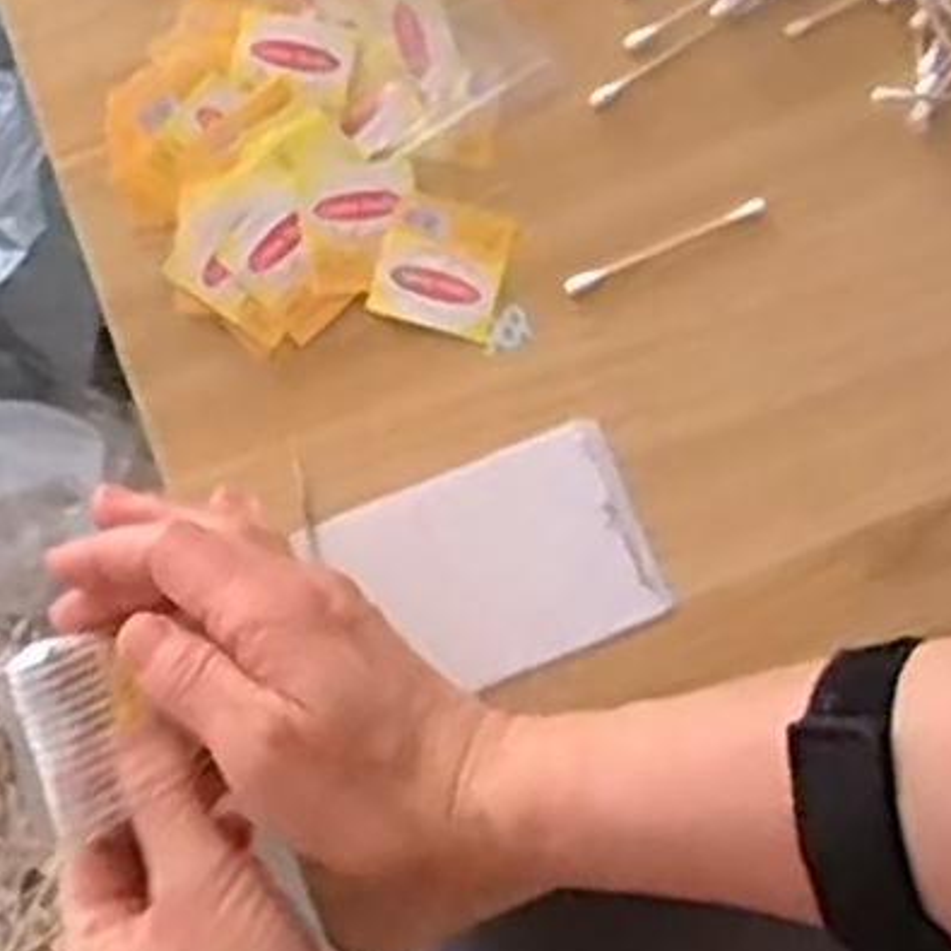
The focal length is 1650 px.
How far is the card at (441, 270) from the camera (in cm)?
51.1
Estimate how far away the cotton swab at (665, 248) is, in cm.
52.2
